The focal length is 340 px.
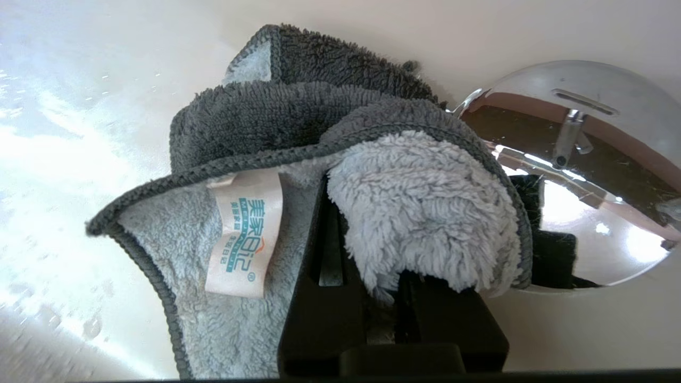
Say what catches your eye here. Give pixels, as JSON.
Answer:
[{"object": "towel", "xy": [425, 212]}]

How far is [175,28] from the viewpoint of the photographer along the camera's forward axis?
0.137m

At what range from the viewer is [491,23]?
0.410 ft

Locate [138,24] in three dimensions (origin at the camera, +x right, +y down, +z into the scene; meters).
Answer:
(-0.083, -0.069, 0.138)

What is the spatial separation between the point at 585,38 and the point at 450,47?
4.7cm

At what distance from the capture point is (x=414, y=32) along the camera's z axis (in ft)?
0.421

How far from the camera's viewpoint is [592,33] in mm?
121

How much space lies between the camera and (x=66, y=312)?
14.1 centimetres

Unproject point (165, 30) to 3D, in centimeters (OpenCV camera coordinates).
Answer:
(-7.2, -6.5, 13.7)

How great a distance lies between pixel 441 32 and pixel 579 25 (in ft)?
0.157

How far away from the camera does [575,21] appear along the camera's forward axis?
0.121 m

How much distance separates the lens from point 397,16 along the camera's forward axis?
128mm

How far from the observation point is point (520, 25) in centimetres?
12.4
